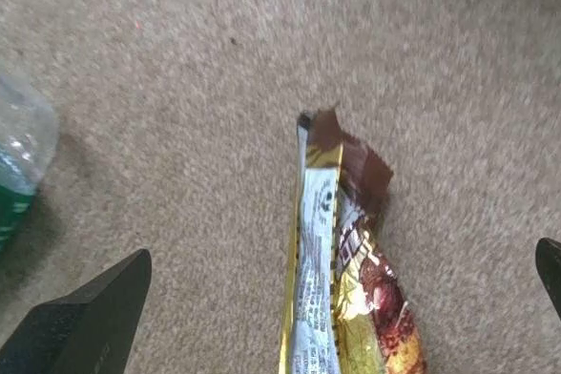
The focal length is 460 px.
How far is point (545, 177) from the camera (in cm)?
22.0
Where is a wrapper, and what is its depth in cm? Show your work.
Position in the image: (351, 365)
Opposite edges: (280, 334), (419, 336)
Apparent size = sqrt((419 - 280)^2 + (336 - 334)^2) = 139 px
True size ≈ 6.2 cm
Distance from the camera = focal length * true size / apparent size = 460 * 6.2 / 139 = 20.5 cm
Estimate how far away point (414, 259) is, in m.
0.219
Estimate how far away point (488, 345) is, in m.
0.207
